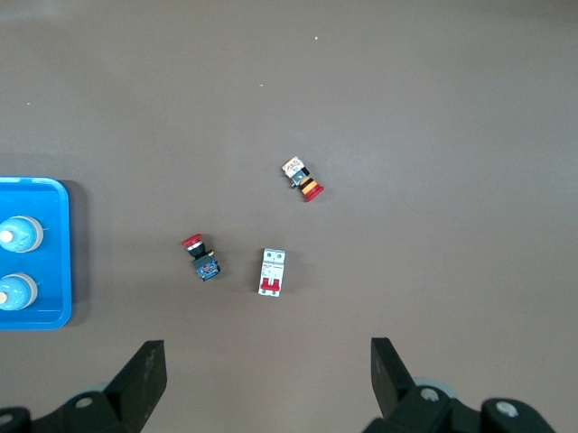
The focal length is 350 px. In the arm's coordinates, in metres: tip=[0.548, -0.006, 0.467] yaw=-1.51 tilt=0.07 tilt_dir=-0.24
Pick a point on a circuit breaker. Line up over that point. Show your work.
Circuit breaker: at (274, 270)
Where the gripper would land: (277, 237)
Offset right in the picture ≈ -0.007 m
Offset up in the picture ≈ -0.046 m
Picture right, in the arm's axes = (cos(yaw), sin(yaw)) = (cos(-1.51), sin(-1.51)) = (0.061, -0.998)
Picture up, in the arm's axes = (-sin(yaw), cos(yaw)) = (0.998, 0.061)
Move = offset right × picture right + offset up × picture up = -0.007 × (0.061, -0.998) + (-0.046) × (0.998, 0.061) = (-0.046, 0.004) m
Goal = tip + move = (0.548, -0.006) + (-0.046, 0.004) = (0.502, -0.002) m
Distance to move = √((-0.046)² + 0.004²) = 0.046 m
Lined up to begin with (within 0.02 m)? 0.046 ≥ 0.02, so no
